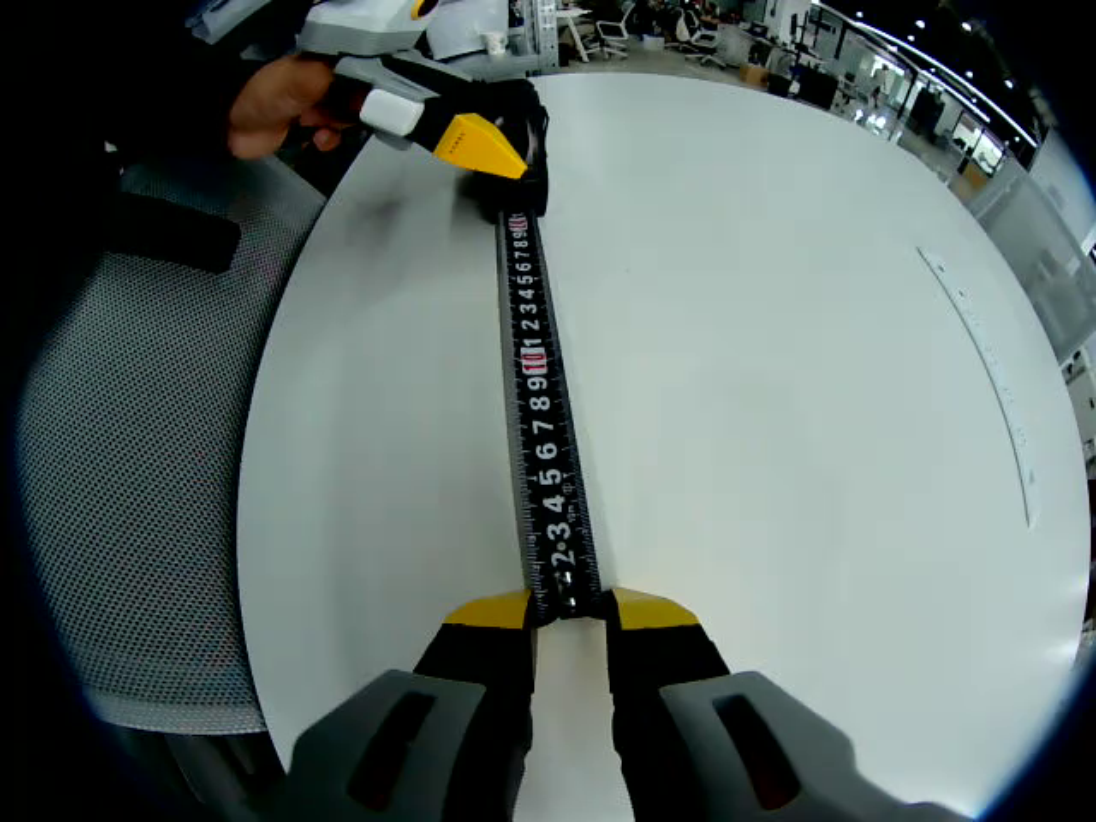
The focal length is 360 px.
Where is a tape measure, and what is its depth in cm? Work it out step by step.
Pixel: (550, 492)
Endpoints: (509, 421), (570, 411)
Span in the image = sqrt((570 - 509)**2 + (421 - 411)**2) = 62 px
Physical span ~ 2.4 cm
Depth = focal length * physical span / span in the image = 360 * 2.4 / 62 = 13.9 cm
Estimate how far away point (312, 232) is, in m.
0.236
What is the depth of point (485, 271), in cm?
19.0
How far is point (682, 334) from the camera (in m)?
0.167
